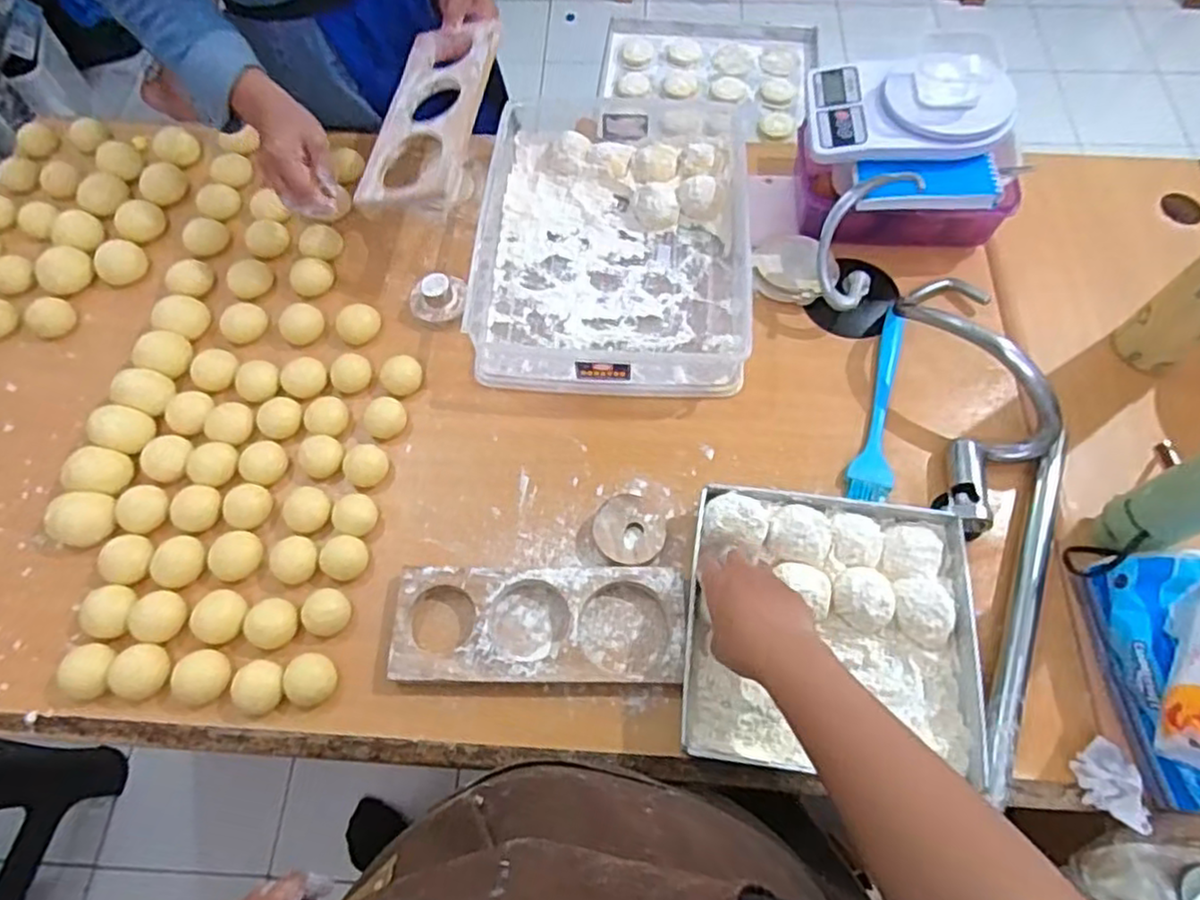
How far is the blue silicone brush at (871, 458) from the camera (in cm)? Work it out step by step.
Edges: (888, 309), (875, 502)
Actual size parallel to the image plane ~ 19.3 cm
Size in pixels = sqrt((888 - 875)**2 + (502 - 309)**2) = 193 px
Focal length ~ 690 px
Distance from the camera = focal length * actual size / size in pixels = 690 * 19.3 / 193 = 69.0 cm
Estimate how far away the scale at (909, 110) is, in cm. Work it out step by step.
Edges: (805, 112), (1017, 103)
Actual size parallel to the image plane ~ 21.3 cm
Size in pixels = sqrt((1017 - 805)**2 + (112 - 103)**2) = 212 px
Distance from the camera = focal length * actual size / size in pixels = 690 * 21.3 / 212 = 69.3 cm
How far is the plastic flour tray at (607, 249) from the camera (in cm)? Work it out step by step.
Edges: (607, 99), (607, 396)
Actual size parallel to the image plane ~ 33.1 cm
Size in pixels = 396 - 99 = 297 px
Distance from the camera = focal length * actual size / size in pixels = 690 * 33.1 / 297 = 76.9 cm
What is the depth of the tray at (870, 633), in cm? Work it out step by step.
Edges: (685, 639), (977, 639)
Actual size parallel to the image plane ~ 24.3 cm
Size in pixels = 977 - 685 = 292 px
Distance from the camera = focal length * actual size / size in pixels = 690 * 24.3 / 292 = 57.4 cm
